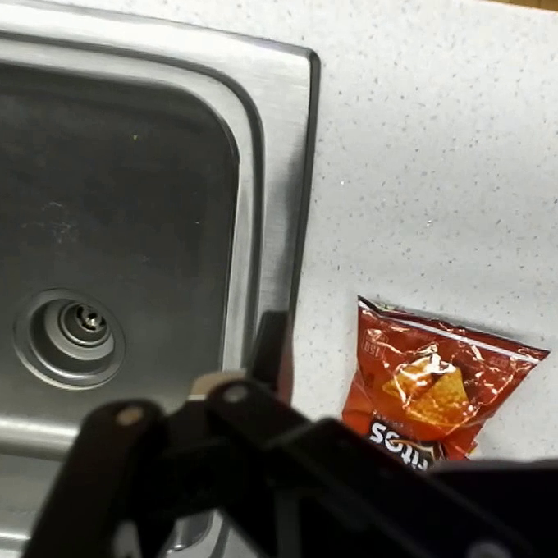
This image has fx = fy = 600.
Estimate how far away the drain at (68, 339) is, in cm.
60.0
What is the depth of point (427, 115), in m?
0.388
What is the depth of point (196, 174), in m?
0.533
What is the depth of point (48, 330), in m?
0.636
